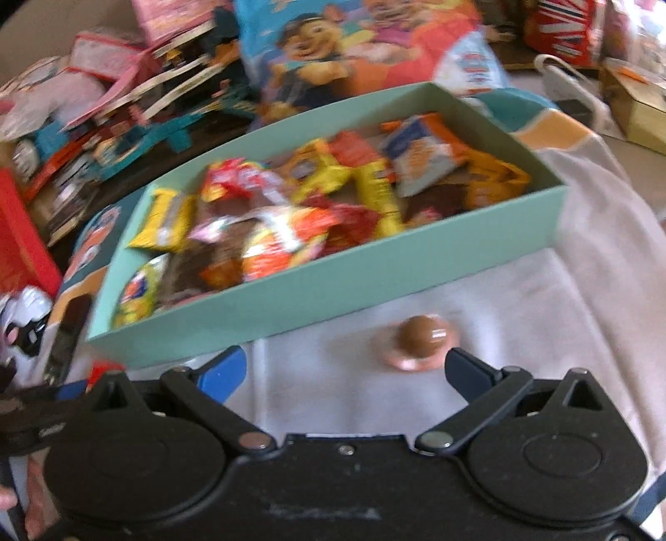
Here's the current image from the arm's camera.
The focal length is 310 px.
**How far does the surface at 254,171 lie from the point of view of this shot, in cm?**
33.6 centimetres

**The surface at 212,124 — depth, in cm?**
52.1 centimetres

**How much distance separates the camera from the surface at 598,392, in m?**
0.062 metres

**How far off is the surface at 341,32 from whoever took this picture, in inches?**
13.5 inches

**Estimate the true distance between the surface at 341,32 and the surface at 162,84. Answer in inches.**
17.1 inches

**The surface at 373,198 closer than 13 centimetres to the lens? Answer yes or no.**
no

